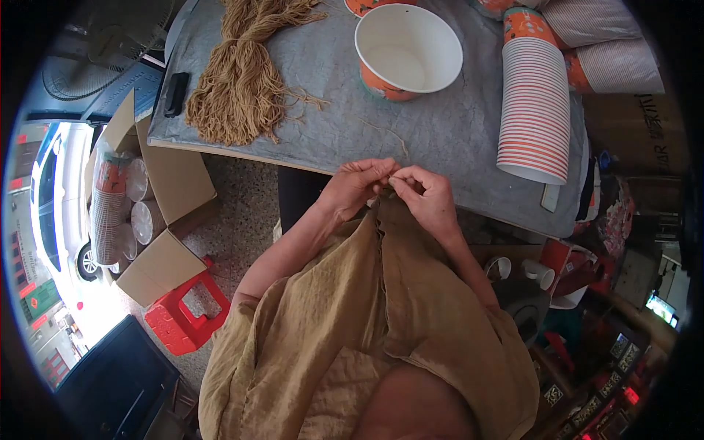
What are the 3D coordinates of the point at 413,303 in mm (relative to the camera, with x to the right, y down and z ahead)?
(64, 89, 220)

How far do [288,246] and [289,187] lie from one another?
0.869 feet

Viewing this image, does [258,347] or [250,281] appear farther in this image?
[250,281]

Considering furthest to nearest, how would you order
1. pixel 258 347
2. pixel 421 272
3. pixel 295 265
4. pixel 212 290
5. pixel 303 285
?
pixel 212 290 → pixel 295 265 → pixel 421 272 → pixel 303 285 → pixel 258 347

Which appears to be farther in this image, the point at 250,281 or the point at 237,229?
the point at 237,229

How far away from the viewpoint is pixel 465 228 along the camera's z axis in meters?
1.185

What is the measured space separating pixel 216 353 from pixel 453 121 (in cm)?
56.5

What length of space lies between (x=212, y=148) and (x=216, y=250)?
0.943m

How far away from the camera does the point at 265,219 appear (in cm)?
108.9

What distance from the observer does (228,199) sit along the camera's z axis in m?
1.072

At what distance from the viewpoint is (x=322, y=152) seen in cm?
40.8

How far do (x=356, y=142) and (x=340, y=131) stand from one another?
0.117ft

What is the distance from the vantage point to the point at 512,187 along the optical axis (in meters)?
0.447

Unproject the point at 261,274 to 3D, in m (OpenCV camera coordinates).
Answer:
(-0.143, 0.088, 0.329)

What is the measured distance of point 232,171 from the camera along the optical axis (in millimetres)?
1030

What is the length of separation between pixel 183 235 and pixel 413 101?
4.218ft

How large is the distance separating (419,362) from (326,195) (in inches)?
10.18

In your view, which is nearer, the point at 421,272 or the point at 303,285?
the point at 303,285

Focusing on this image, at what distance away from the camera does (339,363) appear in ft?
0.552

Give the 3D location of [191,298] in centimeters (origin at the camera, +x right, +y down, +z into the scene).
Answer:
(-106.8, 52.7, 114.5)

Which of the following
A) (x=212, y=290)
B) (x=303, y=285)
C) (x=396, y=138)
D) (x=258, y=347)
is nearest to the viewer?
(x=258, y=347)

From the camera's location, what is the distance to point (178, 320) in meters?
0.718

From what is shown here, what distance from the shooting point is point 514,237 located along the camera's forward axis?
107.0 centimetres
